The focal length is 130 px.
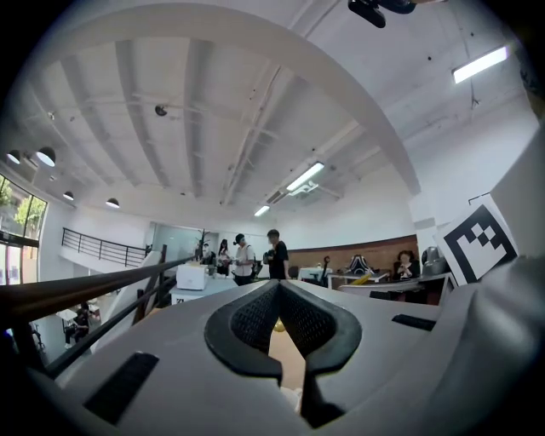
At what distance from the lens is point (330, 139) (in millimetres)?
2272

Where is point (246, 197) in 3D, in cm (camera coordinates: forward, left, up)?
(495.4, 115.7, 76.6)

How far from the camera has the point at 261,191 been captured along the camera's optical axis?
456.5cm

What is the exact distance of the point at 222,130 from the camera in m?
2.297

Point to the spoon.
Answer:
[277,326]

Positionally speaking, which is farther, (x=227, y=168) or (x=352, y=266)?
(x=227, y=168)

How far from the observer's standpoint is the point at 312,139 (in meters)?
2.396

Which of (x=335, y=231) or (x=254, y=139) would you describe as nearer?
(x=254, y=139)

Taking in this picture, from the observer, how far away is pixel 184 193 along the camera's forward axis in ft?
11.892

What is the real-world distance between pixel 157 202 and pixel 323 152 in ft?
21.239

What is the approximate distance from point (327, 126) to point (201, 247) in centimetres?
370.4

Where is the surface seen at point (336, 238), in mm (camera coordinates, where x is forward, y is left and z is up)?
(3504, -1759, -622)

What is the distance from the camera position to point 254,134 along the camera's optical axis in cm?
228.0

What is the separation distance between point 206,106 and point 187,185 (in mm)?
3496

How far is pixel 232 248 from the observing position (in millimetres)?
5603

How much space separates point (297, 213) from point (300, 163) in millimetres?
2429

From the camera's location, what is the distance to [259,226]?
20.524 feet

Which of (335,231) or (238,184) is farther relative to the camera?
(238,184)
